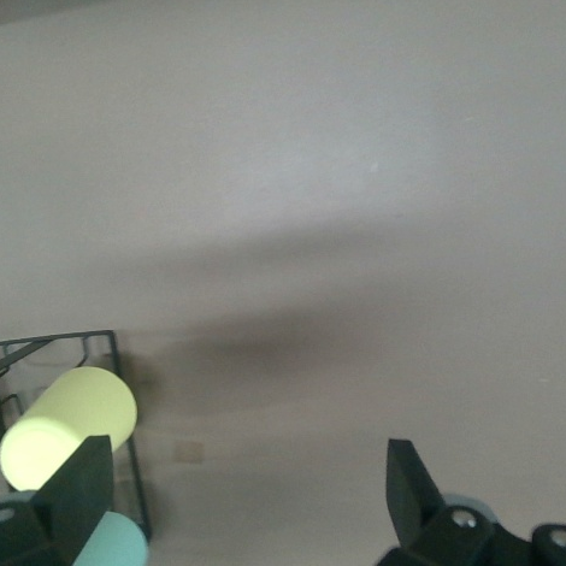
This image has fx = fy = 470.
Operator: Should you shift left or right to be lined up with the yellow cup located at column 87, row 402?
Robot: Left
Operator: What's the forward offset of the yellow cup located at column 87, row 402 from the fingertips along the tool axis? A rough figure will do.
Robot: 18 centimetres
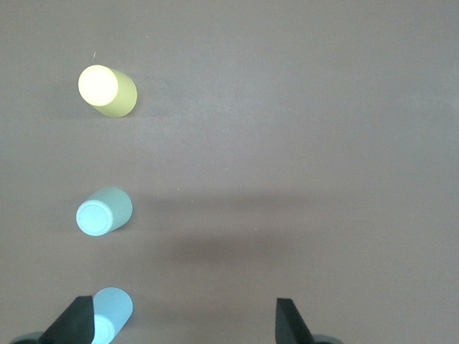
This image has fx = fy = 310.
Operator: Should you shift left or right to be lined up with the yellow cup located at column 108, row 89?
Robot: Left
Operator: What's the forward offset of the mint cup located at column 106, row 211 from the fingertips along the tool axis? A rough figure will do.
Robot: 30 centimetres
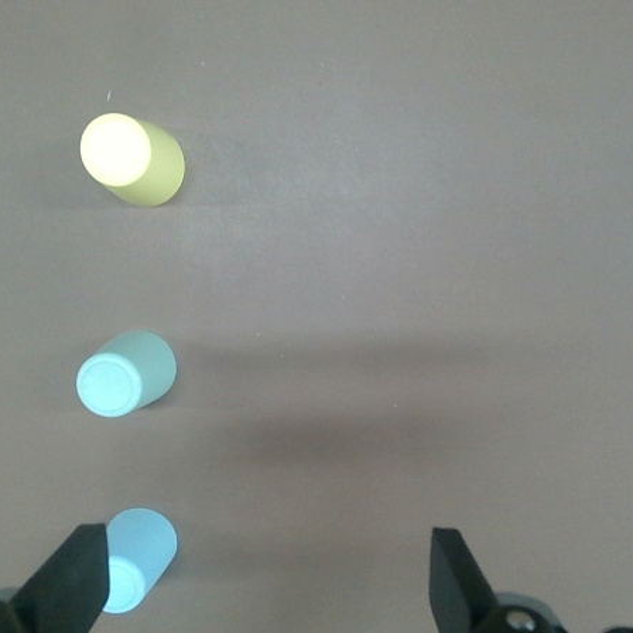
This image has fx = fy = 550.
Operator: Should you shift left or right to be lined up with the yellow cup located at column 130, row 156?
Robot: Left
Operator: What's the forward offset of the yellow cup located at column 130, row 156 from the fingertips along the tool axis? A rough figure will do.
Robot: 29 centimetres
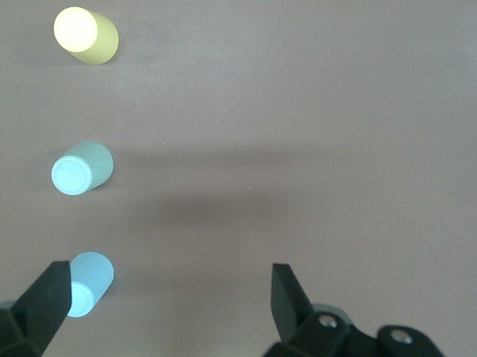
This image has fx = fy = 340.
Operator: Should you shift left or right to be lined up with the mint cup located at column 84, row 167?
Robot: Left
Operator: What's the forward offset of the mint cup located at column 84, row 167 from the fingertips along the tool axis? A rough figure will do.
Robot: 30 centimetres
